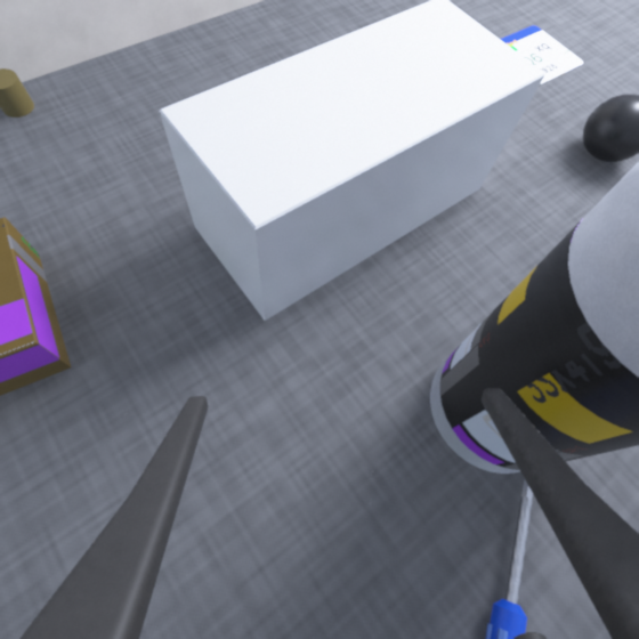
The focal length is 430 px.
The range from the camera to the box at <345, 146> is 173 mm.
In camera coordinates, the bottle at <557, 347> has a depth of 114 mm.
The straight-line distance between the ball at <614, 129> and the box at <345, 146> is 196 mm.
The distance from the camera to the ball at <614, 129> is 262 mm.
